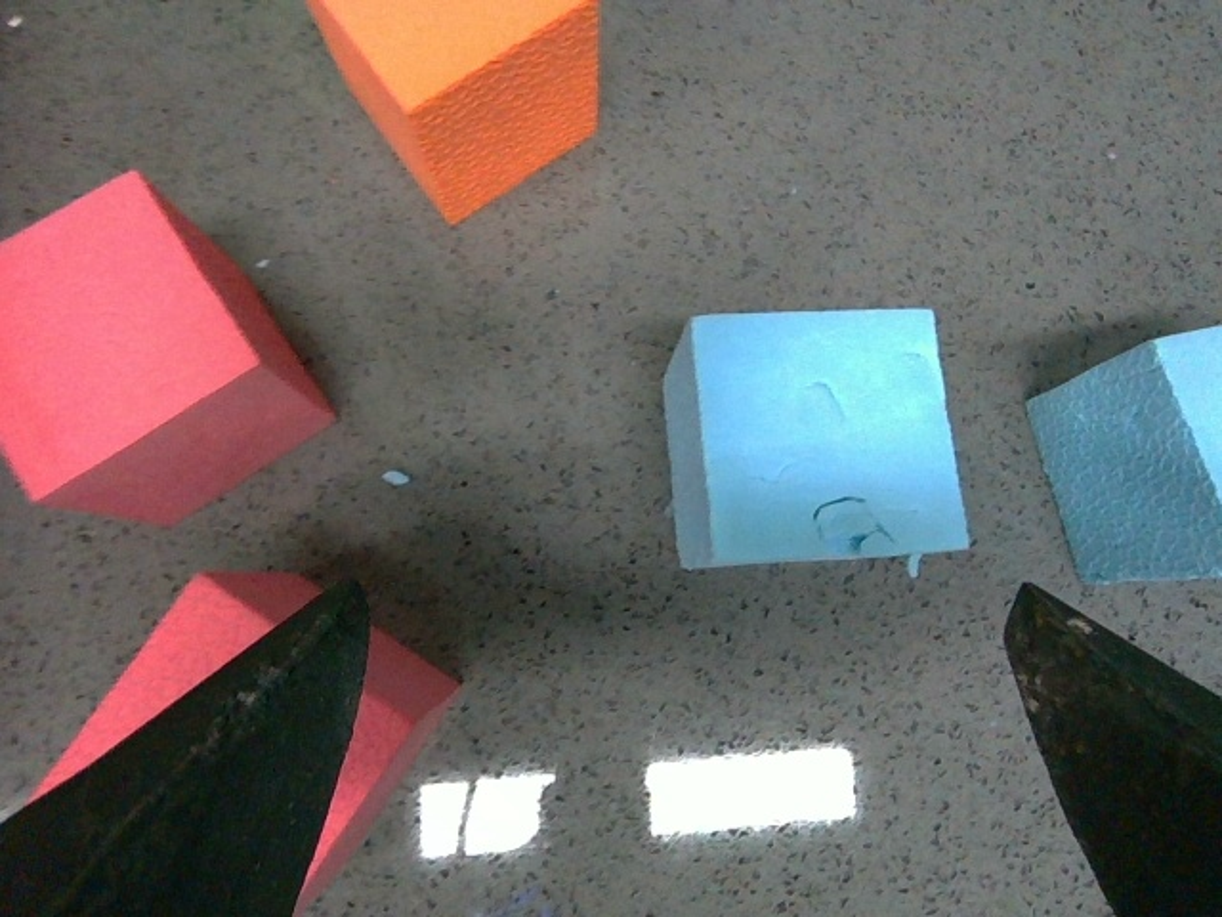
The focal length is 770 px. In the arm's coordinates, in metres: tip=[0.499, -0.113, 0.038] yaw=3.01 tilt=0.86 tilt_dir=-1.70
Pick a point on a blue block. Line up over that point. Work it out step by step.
Blue block: at (808, 428)
Where the gripper would land: (638, 678)
Offset right in the image ≈ 0.036 m
Offset up in the image ≈ 0.052 m
Image right, in the arm's axes = (cos(yaw), sin(yaw)) = (cos(3.01), sin(3.01)) = (-0.991, 0.131)
Image up, in the arm's axes = (-sin(yaw), cos(yaw)) = (-0.131, -0.991)
Move = offset right × image right + offset up × image up = 0.036 × (-0.991, 0.131) + 0.052 × (-0.131, -0.991) = (-0.042, -0.047) m
Target = tip + move = (0.499, -0.113) + (-0.042, -0.047) = (0.457, -0.160) m
Length of the move = √((-0.042)² + (-0.047)²) = 0.063 m
Already lined up (within 0.02 m)? 0.063 ≥ 0.02, so no
